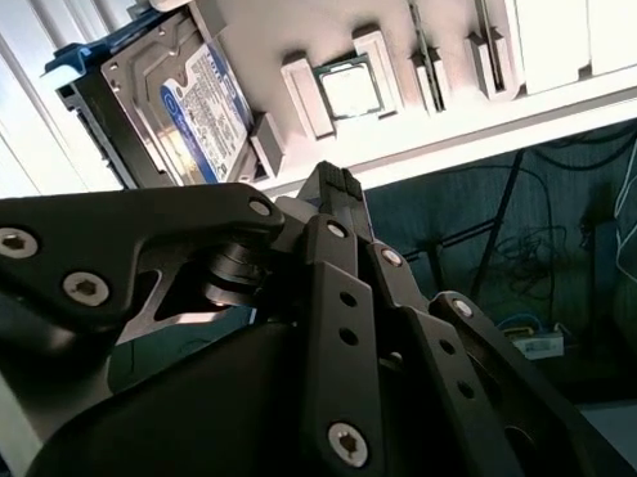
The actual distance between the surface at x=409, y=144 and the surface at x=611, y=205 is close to one thousand one hundred fifty-four millimetres.
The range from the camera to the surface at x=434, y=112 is three hundred twelve millimetres.
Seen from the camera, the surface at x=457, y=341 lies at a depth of ninety-eight millimetres.
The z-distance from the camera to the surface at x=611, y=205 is one thousand three hundred millimetres.
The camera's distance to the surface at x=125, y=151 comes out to one hundred ninety-seven millimetres.
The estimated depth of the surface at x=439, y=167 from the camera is three hundred sixty-four millimetres.
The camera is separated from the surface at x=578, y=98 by three hundred thirty-five millimetres.
